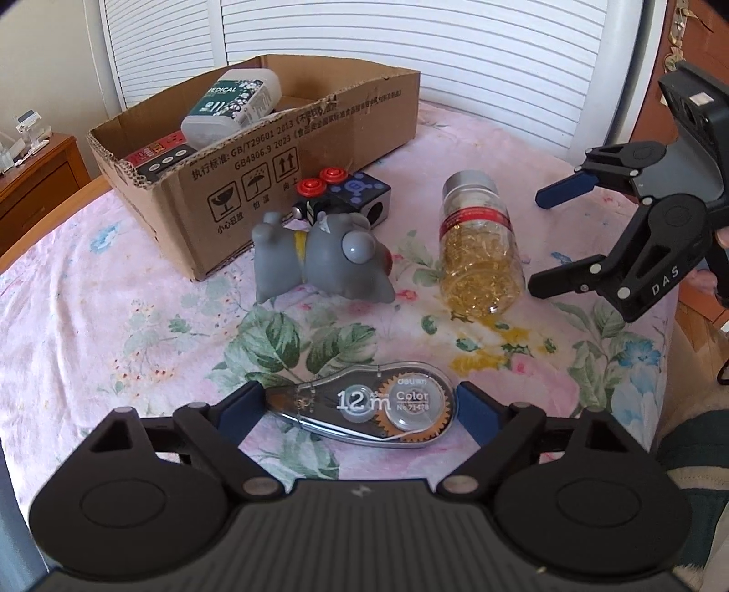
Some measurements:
**Question:** depth of point (595, 498)
Answer in millimeters.
**Answer:** Approximately 46 mm.

**Question:** Can you tell if point (271, 222) is more than 310 mm away from the camera? True or false?
**Answer:** False.

**Question:** Looking at this photo, what's the depth of point (203, 405)? Answer in millimeters.
**Answer:** Approximately 100 mm.

**Question:** What distance is point (374, 426) from the camera at? Answer in millimeters.
**Answer:** Approximately 135 mm.

**Question:** What is the depth value of point (526, 150)? Answer in millimeters.
**Answer:** Approximately 311 mm.

**Question:** Depth reading at point (565, 291)? Answer in millimeters.
**Answer:** Approximately 174 mm.

